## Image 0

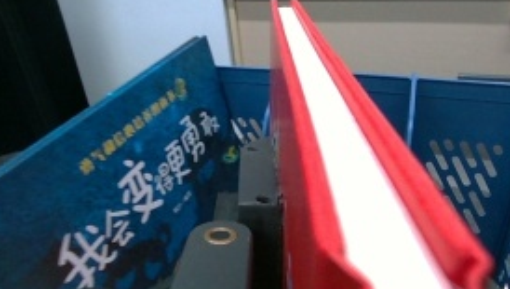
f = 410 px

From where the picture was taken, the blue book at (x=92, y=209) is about twenty-one centimetres away.
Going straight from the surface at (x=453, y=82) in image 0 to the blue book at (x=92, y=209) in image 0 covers twenty-four centimetres.
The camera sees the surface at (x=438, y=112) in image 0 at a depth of twenty-eight centimetres.
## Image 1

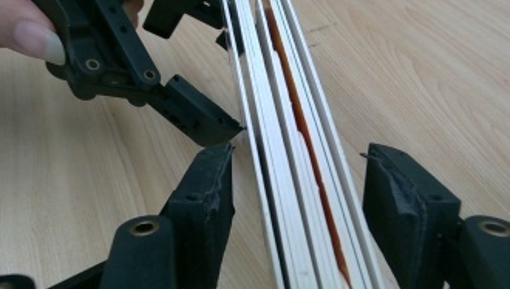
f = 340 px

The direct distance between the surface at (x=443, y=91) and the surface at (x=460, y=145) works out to five centimetres.
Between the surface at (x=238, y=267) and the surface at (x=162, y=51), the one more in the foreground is the surface at (x=238, y=267).
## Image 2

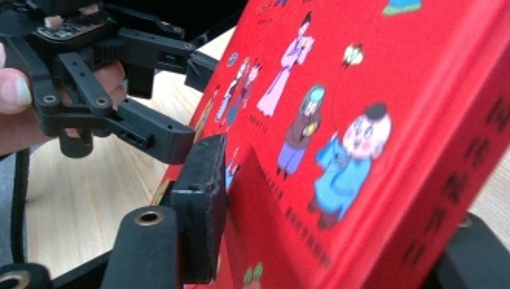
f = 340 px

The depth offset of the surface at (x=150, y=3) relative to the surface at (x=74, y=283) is one hundred nineteen centimetres.
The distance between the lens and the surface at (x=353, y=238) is five centimetres.
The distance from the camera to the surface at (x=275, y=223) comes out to seven centimetres.
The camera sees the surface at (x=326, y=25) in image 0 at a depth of one hundred thirty-eight centimetres.
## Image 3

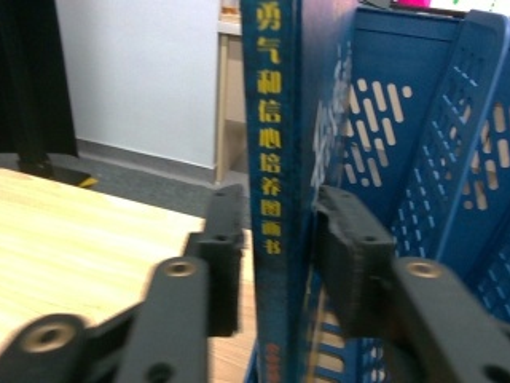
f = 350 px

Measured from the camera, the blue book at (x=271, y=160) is seven centimetres away.
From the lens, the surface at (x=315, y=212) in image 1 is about eight centimetres away.
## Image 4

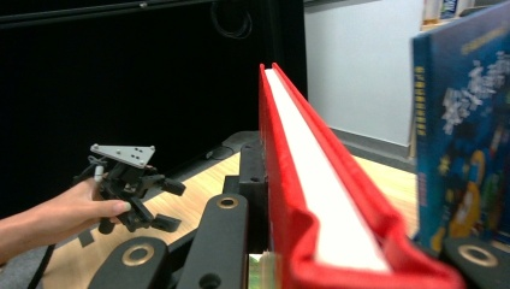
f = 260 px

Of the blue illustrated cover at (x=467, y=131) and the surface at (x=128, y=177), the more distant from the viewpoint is the surface at (x=128, y=177).
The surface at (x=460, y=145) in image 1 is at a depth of twenty-three centimetres.
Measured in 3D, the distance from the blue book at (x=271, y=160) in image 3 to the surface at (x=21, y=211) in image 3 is forty-seven centimetres.
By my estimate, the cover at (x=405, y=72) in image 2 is five centimetres from the camera.
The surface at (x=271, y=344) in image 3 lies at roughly nine centimetres from the camera.
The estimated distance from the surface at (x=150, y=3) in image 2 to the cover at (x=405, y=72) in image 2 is one hundred thirty-seven centimetres.
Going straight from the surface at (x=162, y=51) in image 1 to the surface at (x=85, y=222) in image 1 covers seventeen centimetres.
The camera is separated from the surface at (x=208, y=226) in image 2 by seven centimetres.
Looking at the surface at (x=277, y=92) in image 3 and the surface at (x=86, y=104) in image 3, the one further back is the surface at (x=86, y=104) in image 3.
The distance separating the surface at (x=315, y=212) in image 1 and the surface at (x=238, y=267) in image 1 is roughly thirteen centimetres.
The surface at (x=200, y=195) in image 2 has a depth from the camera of seven centimetres.
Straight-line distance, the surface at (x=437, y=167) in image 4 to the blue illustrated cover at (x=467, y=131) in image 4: six centimetres.
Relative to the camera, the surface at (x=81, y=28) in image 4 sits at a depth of one hundred nine centimetres.
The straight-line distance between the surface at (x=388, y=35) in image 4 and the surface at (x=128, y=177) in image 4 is one hundred forty-eight centimetres.
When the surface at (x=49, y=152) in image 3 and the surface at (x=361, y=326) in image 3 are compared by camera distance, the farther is the surface at (x=49, y=152) in image 3.
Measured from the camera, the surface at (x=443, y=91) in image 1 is twenty-six centimetres away.
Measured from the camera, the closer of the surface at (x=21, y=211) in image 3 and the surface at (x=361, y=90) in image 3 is the surface at (x=361, y=90) in image 3.
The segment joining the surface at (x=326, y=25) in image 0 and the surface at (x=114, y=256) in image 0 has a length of one hundred twenty-nine centimetres.
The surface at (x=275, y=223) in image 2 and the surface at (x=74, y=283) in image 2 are four centimetres apart.
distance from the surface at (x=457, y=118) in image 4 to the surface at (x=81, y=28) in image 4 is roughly one hundred thirty-four centimetres
